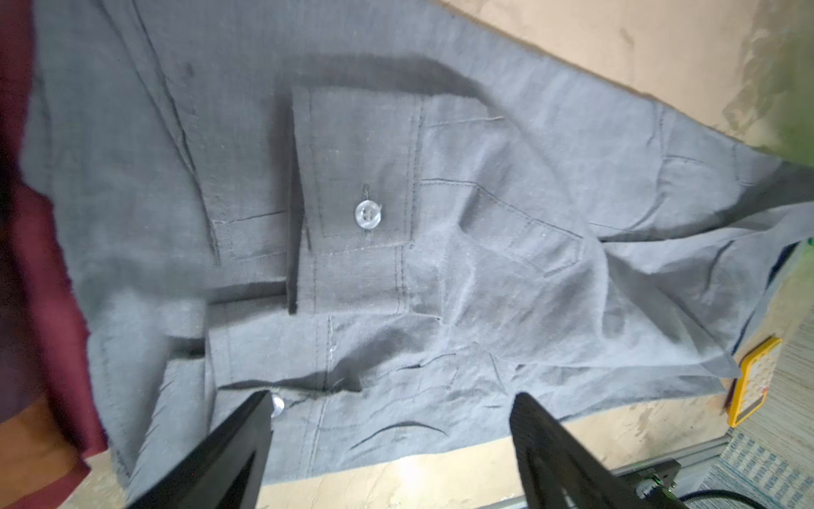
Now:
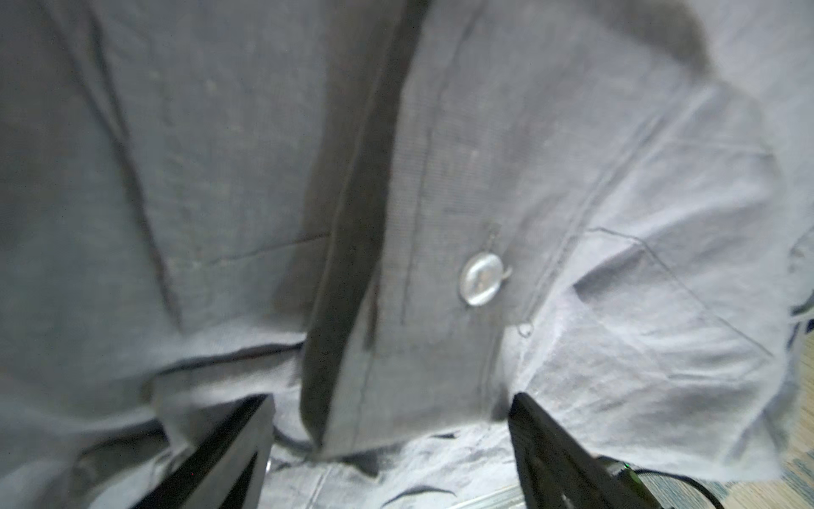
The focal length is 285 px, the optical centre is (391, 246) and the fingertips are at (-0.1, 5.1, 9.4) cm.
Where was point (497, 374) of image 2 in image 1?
[411, 283]
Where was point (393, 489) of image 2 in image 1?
[382, 414]
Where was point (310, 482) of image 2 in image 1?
[315, 412]
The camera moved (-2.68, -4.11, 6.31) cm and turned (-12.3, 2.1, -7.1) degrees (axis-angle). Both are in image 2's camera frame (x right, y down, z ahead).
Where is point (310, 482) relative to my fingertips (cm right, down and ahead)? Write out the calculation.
In image 1: (315, 412)
Lens distortion: small
Corrected for the turn = (315, 412) rotated by (12.3, -2.1, 7.1) degrees = (296, 330)
Shift in y = 330 - 482 = -152 px
Pixels from centre = 330 - 246 = 84 px
Depth = (focal length * move down - pixels from centre * move ahead) / shift = (285 * (-4.11) - 84 * 6.31) / (-152) = (-1171.35 - 530.04) / (-152) = -1701.39 / (-152) = 11.2 cm
Right of the camera ~ -3.1 cm
Down from the camera ~ 8.7 cm
From the fingertips = (right, down, depth) - fingertips = (-3.1, 8.7, 11.2) - (-0.1, 5.1, 9.4) = (-3.0, 3.6, 1.8) cm
Would closing now pinch that exact spot? no
